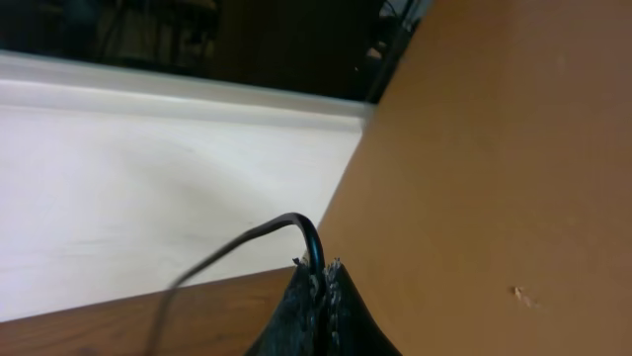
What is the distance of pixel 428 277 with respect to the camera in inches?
16.61

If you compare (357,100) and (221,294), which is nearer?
(357,100)

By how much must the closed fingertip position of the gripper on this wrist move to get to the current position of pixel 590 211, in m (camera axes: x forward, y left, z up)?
(0.180, -0.240, 0.005)

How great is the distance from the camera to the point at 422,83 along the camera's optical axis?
1.345 ft

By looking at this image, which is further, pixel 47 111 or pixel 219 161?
pixel 219 161

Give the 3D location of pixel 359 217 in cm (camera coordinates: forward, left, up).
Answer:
(53.2, -7.8, -6.7)

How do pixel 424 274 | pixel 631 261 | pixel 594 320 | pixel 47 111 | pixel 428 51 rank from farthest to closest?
pixel 424 274 > pixel 428 51 > pixel 47 111 > pixel 594 320 > pixel 631 261

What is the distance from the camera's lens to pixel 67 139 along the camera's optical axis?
322 mm

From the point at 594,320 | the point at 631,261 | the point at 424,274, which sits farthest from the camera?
the point at 424,274

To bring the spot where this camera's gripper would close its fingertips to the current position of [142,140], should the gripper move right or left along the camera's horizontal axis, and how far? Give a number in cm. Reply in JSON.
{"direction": "left", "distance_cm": 19.1}

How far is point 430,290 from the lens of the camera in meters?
0.420

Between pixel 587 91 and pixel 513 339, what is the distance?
253 mm

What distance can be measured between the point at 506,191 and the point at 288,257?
454mm

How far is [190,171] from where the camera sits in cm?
41.4

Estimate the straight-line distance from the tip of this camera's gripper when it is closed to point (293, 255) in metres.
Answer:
0.600

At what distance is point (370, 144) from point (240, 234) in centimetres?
26.3

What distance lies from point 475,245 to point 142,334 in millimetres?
501

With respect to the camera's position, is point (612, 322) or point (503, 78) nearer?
point (612, 322)

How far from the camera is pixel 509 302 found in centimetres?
33.6

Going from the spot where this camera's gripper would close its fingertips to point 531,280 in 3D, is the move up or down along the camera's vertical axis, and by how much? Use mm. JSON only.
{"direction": "down", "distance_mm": 68}

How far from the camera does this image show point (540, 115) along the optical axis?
0.300 meters

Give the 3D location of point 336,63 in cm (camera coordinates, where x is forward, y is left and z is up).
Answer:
(50.8, -3.7, 17.9)

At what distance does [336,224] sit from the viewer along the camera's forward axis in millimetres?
588

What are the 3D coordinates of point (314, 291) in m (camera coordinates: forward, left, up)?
(0.081, 0.000, -0.029)

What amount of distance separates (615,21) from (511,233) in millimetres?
201

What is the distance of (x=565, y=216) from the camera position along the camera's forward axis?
28.9 cm

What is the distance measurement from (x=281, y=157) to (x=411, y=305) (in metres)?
0.277
